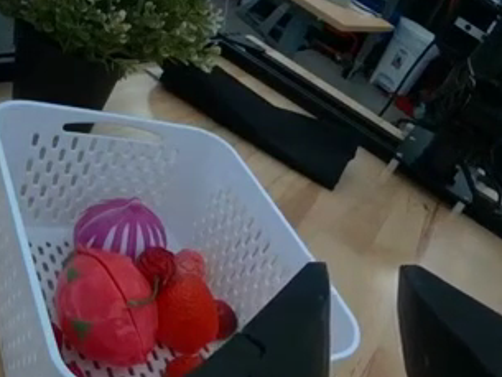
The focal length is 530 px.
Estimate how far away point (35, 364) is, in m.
0.195
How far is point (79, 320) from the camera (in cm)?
25.4
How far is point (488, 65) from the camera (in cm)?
52.8
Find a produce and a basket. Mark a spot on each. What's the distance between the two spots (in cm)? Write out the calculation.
Produce: at (104, 297), depth ≈ 26.0 cm
Basket: at (167, 163), depth ≈ 35.9 cm
Offset across the image ≈ 7.2 cm
Depth offset = 35.9 - 26.0 = 9.9 cm
Total distance = sqrt(offset across the image^2 + depth offset^2) = sqrt(7.2^2 + 9.9^2) = 12.2 cm
